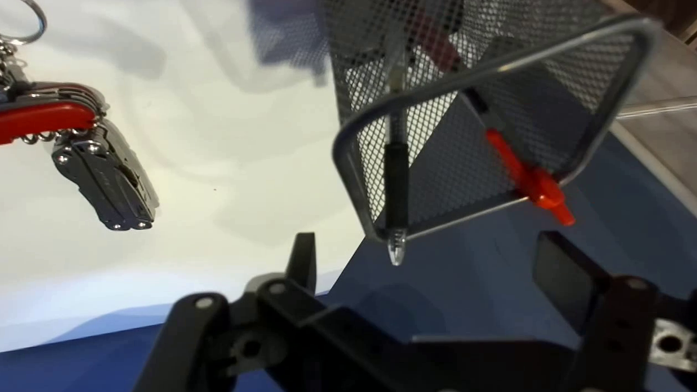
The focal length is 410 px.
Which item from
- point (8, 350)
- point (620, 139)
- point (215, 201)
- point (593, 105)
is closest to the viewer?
point (593, 105)

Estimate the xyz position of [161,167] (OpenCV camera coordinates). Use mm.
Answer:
(-123, -19, 270)

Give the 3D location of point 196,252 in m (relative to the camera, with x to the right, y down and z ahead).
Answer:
(-0.145, 0.054, 0.387)

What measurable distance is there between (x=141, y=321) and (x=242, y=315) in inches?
18.55

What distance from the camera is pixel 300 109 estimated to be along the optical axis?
0.257 meters

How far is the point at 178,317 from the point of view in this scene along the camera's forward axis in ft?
0.331

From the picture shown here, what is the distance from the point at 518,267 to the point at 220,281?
0.516 meters

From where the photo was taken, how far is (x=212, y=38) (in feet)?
0.654

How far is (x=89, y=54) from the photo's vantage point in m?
0.189

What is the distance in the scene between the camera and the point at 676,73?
805 mm

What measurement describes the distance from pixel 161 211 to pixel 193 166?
0.062 m

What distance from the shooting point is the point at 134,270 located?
0.381m

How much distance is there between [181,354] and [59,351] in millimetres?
532

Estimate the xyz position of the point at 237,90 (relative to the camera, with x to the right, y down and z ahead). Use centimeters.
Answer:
(-6.3, -6.0, 23.1)

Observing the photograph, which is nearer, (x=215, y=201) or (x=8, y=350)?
(x=215, y=201)

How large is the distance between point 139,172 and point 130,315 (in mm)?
289

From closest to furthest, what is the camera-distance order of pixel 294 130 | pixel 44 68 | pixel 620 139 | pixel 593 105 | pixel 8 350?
pixel 593 105
pixel 44 68
pixel 294 130
pixel 8 350
pixel 620 139

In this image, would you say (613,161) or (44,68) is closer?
(44,68)

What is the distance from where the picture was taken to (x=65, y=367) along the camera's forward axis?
1.585 ft

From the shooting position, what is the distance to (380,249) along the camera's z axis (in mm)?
669

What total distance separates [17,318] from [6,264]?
0.415 feet

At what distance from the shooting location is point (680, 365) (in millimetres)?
113

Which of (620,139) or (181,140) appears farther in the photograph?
(620,139)
